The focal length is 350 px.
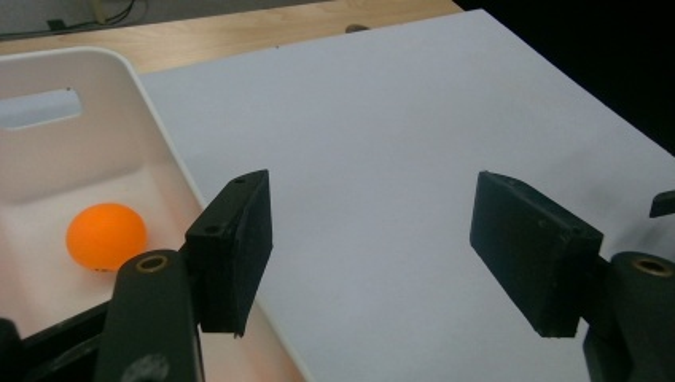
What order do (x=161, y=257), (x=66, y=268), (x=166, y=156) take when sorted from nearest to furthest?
(x=161, y=257) < (x=166, y=156) < (x=66, y=268)

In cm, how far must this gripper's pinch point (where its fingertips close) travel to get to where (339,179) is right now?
19.4

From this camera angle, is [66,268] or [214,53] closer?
[66,268]

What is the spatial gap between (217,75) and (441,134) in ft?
0.785

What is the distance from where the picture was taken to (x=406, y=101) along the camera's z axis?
0.390 m

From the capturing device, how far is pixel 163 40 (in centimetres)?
38.1

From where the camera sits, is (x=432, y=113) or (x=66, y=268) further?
(x=432, y=113)

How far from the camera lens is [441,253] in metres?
0.287

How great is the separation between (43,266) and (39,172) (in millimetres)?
60

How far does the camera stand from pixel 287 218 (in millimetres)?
271

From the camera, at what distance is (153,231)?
0.238m

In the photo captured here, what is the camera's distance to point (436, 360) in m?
0.237

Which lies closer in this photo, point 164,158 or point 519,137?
point 164,158

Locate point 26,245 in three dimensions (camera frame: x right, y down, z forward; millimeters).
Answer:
(-194, 34, 214)

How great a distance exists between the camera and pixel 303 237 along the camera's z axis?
264mm

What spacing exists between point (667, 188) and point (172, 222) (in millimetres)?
545

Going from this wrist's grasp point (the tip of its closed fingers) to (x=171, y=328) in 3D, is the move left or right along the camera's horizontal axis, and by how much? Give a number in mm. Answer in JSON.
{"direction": "left", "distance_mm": 35}

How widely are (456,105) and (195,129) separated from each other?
0.948 feet

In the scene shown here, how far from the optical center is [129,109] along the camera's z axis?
216 millimetres

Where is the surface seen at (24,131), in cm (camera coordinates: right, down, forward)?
(-18.2, -3.5, 20.0)

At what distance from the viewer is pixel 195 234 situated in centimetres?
7.0

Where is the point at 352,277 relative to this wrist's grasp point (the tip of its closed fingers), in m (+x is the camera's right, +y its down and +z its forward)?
(0.001, 0.062, 0.144)

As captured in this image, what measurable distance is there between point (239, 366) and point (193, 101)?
0.230 m

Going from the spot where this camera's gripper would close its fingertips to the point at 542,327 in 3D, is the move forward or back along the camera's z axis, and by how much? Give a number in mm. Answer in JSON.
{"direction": "back", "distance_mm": 35}

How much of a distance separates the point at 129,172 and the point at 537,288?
267 mm

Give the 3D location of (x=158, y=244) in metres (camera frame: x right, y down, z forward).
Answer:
(-0.122, 0.036, 0.233)

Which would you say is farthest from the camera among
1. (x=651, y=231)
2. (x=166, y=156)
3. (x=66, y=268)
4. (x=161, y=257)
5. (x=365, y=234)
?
(x=651, y=231)
